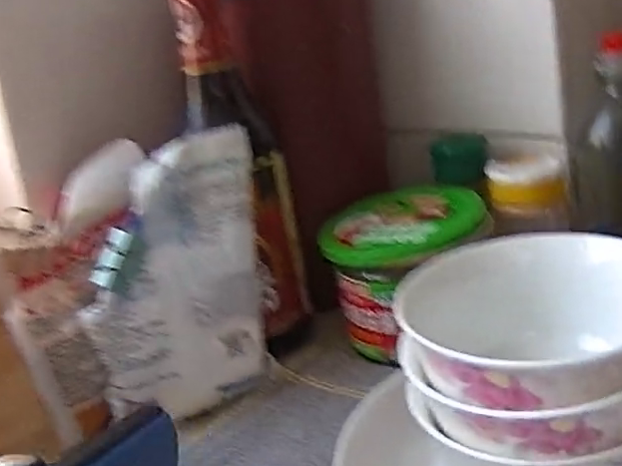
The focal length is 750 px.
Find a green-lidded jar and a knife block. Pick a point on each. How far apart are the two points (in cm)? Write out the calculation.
Green-lidded jar: at (380, 236), depth ≈ 42.9 cm
Knife block: at (304, 38), depth ≈ 46.4 cm
Gap in the image plane ≈ 13.8 cm
Depth gap = 46.4 - 42.9 = 3.5 cm
Distance = √(gap in the image plane² + depth gap²) = √(13.8² + 3.5²) = 14.2 cm
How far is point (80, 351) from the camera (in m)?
0.380
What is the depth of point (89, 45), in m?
0.441
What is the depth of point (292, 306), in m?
0.455
